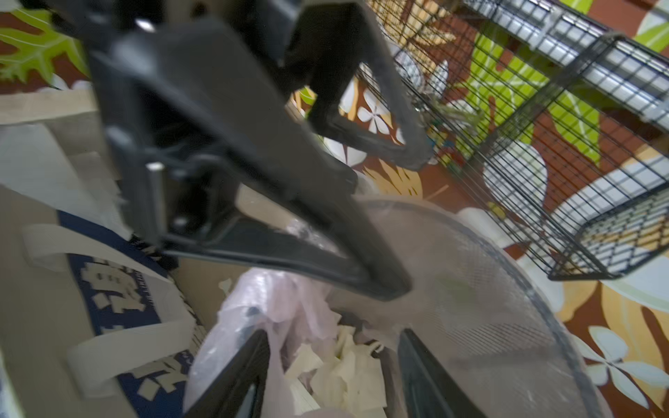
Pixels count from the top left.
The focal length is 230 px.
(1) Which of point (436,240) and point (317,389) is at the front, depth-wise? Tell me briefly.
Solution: Point (436,240), I think.
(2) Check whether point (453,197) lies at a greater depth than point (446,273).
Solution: Yes.
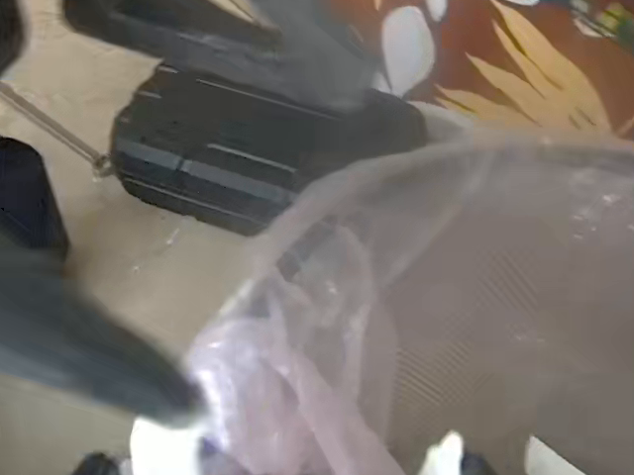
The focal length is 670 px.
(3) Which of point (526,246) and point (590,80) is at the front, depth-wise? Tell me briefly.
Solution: Point (526,246), I think.
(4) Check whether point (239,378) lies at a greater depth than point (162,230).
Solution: No.
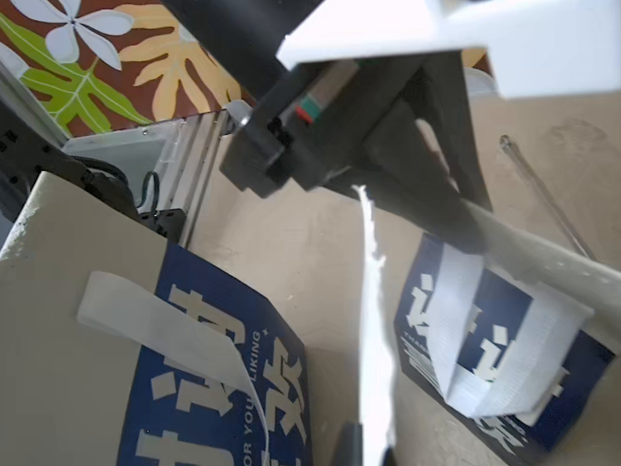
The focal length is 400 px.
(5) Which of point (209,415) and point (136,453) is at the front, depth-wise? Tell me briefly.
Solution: Point (136,453), I think.
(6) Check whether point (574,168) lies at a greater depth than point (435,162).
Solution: Yes.
